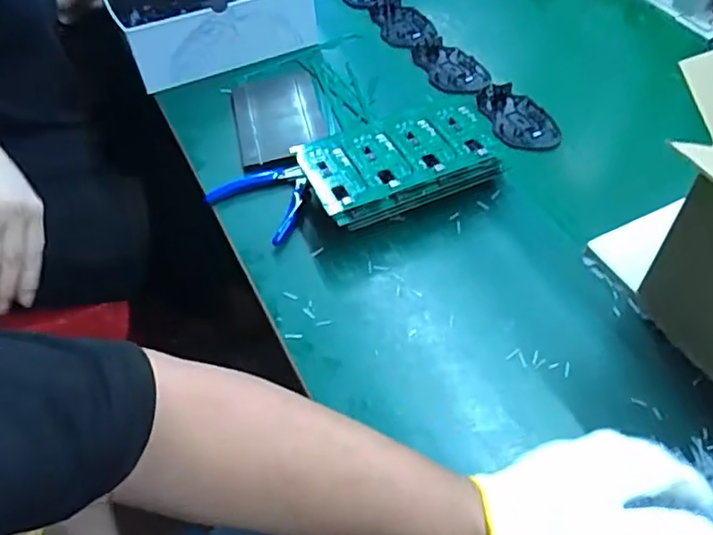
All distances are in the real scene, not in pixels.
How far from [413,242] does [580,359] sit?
0.636ft

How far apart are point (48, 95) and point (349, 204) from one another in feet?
1.489

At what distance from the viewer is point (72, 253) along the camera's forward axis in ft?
2.259

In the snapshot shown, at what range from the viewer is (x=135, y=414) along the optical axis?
0.330 metres

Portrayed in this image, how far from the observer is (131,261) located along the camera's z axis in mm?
701

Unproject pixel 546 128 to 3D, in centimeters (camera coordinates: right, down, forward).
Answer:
(22.3, -16.4, 72.9)

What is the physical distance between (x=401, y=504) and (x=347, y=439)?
4.9 cm

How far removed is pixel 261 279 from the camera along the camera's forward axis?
0.595 m

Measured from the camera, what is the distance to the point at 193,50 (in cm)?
75.4

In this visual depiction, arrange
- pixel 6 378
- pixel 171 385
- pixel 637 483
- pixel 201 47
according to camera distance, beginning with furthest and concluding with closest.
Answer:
pixel 201 47 > pixel 637 483 > pixel 171 385 > pixel 6 378

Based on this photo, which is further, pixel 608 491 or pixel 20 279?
pixel 20 279

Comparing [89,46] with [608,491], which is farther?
[89,46]

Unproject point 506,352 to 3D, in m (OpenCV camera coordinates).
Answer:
(0.130, 0.073, 0.534)

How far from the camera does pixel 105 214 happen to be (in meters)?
0.686

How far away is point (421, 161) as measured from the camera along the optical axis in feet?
1.989

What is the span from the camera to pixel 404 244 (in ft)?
2.044

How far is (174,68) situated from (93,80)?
304 millimetres

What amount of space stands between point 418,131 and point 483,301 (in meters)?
0.192

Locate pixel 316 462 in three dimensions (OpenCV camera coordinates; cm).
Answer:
(-2.3, 11.4, 36.0)

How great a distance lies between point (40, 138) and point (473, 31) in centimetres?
71.9

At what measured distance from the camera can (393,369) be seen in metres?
0.530

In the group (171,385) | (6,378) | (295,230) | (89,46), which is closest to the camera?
(6,378)

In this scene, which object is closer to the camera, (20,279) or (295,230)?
(20,279)
